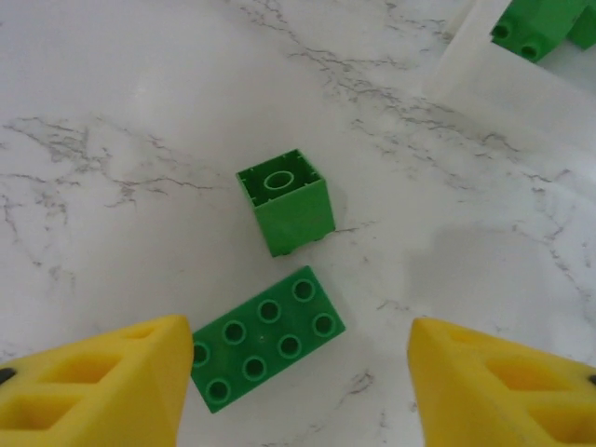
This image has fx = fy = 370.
Prompt: What distance is the spot at (408, 66) from the camera at?
[1] 19 cm
[2] 9 cm
Response: 1

Prompt: How far does the spot at (274, 364) lie from the point of view of this shot?
[1] 21 cm
[2] 15 cm
[3] 42 cm
[4] 30 cm
Response: 2

Prompt: Give the 3D distance separating the spot at (581, 53) and the spot at (408, 66).
[1] 3 cm
[2] 10 cm
[3] 2 cm
[4] 5 cm
Response: 2

Prompt: So how far away from us is the spot at (581, 53) in this picture?
[1] 14 cm
[2] 20 cm
[3] 29 cm
[4] 10 cm
Response: 2

Prompt: is the spot at (165, 338) behind the spot at (568, 135) depth-wise
[1] Yes
[2] No
Response: 2

Prompt: How much distance separates the camera from the spot at (189, 315)?
[1] 8 cm
[2] 16 cm
[3] 36 cm
Response: 2

Prompt: Tell me the distance from the viewpoint to the spot at (151, 194).
[1] 17 cm
[2] 55 cm
[3] 31 cm
Response: 1

